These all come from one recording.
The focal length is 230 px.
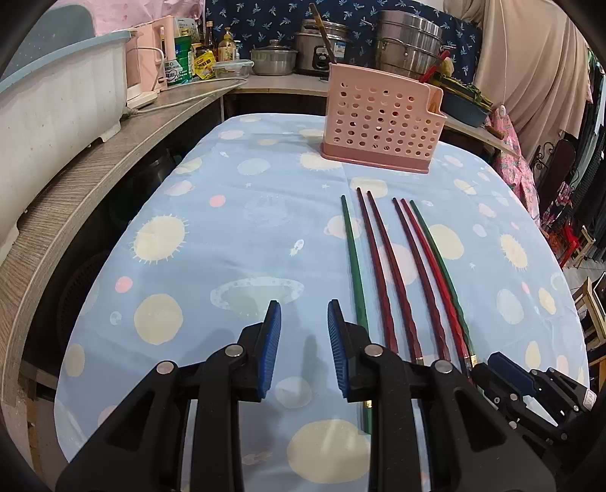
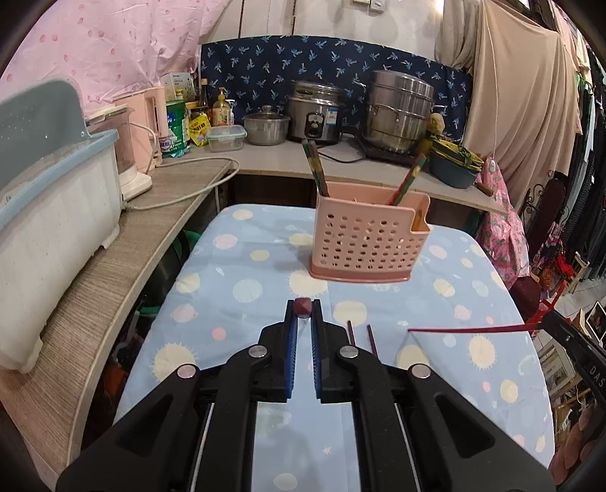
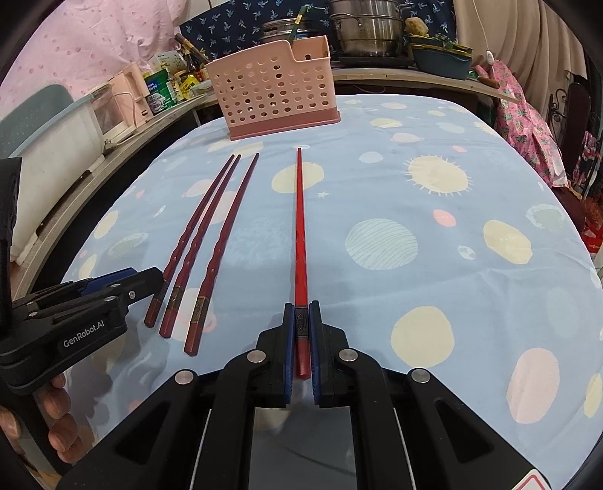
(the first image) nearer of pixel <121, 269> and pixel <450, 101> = pixel <121, 269>
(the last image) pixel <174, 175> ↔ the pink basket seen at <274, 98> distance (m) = 0.190
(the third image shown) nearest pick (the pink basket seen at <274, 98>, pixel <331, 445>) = pixel <331, 445>
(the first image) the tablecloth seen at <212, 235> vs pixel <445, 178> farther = pixel <445, 178>
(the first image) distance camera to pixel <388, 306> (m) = 0.175
